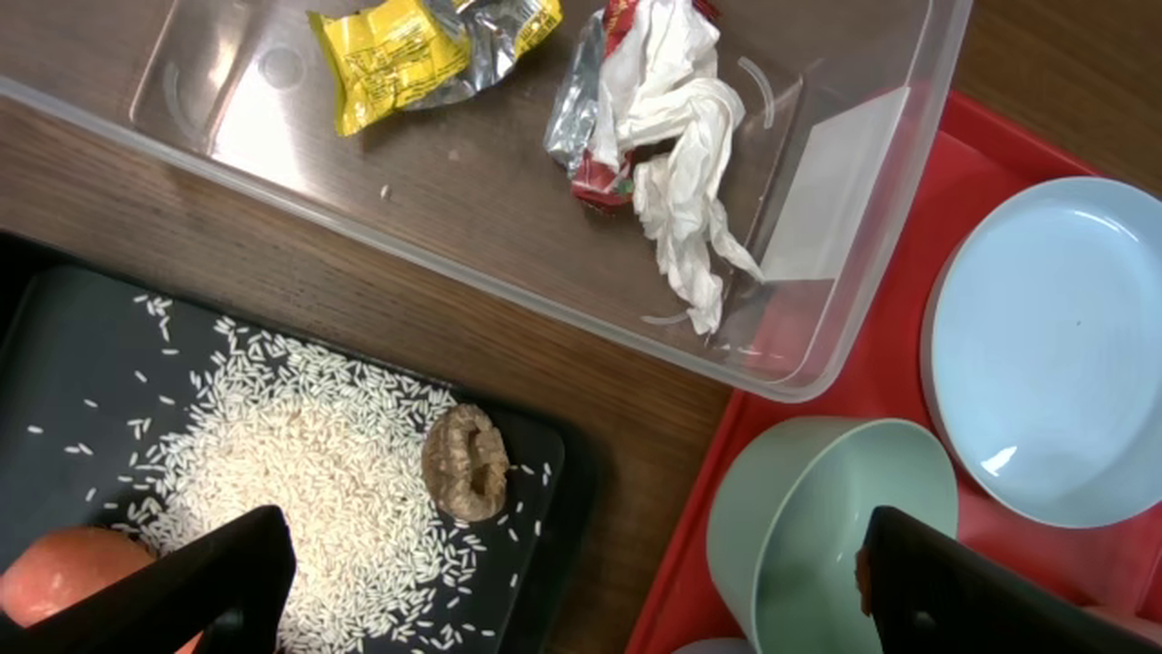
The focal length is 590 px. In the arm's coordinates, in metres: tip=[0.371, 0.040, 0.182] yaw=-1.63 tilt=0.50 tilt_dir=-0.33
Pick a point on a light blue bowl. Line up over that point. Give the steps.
Light blue bowl: pixel (1043, 347)
Where the gripper would land: (521, 408)
Gap right in the picture ≈ 0.289 m
Gap up in the picture ≈ 0.031 m
Picture right, in the arm's axes = (cos(yaw), sin(yaw)) = (cos(-1.63), sin(-1.63)) = (-0.059, -0.998)
Picture up, in the arm's axes = (-sin(yaw), cos(yaw)) = (0.998, -0.059)
Move = gap right · picture right + gap up · picture up = 0.289 · (-0.059, -0.998) + 0.031 · (0.998, -0.059) = (0.014, -0.290) m
Goal = tip + move = (0.371, 0.040) + (0.014, -0.290) = (0.385, -0.250) m
Length of the move = √(0.014² + (-0.290)²) = 0.290 m
Lined up before moving (within 0.02 m)? 0.290 ≥ 0.02, so no
